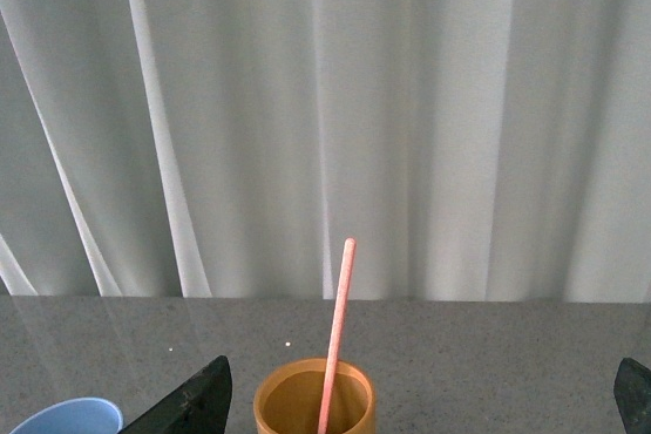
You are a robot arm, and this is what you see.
### how far forward must the claw go to be level with the blue cup at (x=68, y=429)
[A] 0.099 meters [B] 0.159 meters
B

### For a straight-on approach to the blue cup at (x=68, y=429), what lateral and vertical repositioning does the gripper need first?
[A] 0.236 meters left and 0.207 meters down [B] 0.236 meters left and 0.207 meters up [C] 0.236 meters right and 0.207 meters down [D] 0.236 meters right and 0.207 meters up
A

